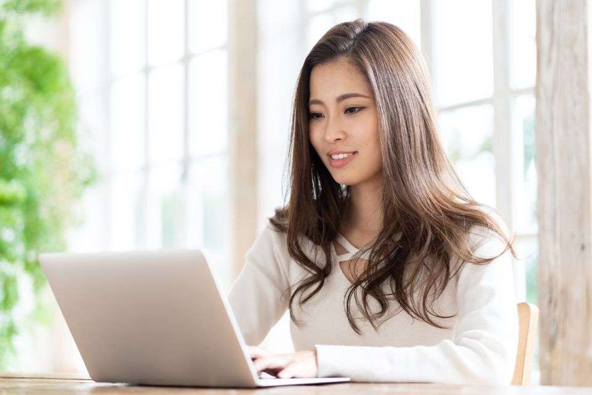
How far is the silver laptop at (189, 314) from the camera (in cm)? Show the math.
Edge pixels: (39, 257), (348, 380)
Actual span ≈ 40.2 cm
Span in pixels = √((348 − 39)² + (380 − 257)²) = 333 px
Focal length ≈ 1510 px
Depth = focal length × actual span ÷ span in pixels = 1510 × 40.2 ÷ 333 = 182.3 cm
